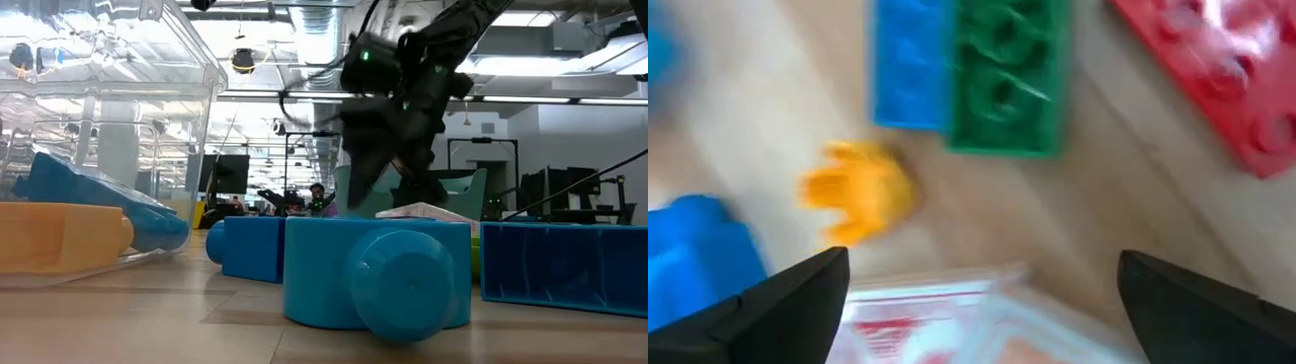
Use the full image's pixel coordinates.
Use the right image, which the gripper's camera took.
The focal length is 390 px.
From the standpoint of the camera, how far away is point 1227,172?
0.106 metres

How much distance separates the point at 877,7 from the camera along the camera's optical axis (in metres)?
0.128

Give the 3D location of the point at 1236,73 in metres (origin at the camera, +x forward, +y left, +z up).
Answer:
(0.088, -0.057, 0.023)

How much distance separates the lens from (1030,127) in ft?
0.349

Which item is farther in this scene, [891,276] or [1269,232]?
[891,276]

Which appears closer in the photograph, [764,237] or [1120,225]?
[1120,225]

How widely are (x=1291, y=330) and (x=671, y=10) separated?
264 millimetres

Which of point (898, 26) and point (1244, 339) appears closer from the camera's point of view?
point (1244, 339)

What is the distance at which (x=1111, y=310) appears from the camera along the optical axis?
0.400 ft

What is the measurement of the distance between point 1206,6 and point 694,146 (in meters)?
0.225

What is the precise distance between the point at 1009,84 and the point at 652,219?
185 mm

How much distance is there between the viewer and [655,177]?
215mm

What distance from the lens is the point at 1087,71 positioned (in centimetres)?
11.7

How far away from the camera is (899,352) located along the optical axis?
132 millimetres

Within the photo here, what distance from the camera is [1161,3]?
0.301 ft

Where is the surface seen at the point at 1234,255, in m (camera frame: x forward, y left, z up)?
(0.108, -0.070, -0.020)

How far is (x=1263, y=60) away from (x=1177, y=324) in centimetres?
5.8
